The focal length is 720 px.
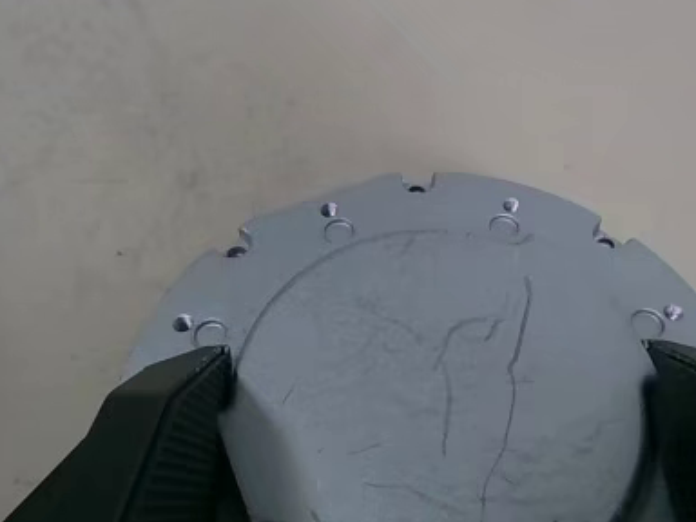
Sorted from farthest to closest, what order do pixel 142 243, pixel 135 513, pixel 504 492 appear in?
pixel 142 243 > pixel 504 492 > pixel 135 513

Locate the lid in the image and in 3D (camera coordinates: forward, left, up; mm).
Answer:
(443, 434), at (88, -12, -22)

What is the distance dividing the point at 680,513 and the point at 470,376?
30mm

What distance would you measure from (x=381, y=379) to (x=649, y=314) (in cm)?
4.1

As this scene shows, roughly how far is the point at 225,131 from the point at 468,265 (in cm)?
8.6

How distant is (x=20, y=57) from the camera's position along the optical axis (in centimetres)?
17.7

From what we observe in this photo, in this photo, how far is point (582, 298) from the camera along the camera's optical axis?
0.101m

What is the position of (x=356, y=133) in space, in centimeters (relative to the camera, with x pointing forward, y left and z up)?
(17.0, -0.2, 3.0)

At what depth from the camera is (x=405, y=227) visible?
0.109 metres

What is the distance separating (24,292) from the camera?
0.142 m

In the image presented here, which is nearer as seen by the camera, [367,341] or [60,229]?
[367,341]

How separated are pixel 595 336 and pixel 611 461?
1.8 centimetres

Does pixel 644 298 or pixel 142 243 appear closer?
pixel 644 298

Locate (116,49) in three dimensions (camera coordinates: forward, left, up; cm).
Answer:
(18.0, 5.8, 5.3)

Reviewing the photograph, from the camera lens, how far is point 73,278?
0.476 ft

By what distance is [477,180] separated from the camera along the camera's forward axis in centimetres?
11.7

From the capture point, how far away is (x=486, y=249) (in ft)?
0.344

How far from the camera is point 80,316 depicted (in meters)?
0.140
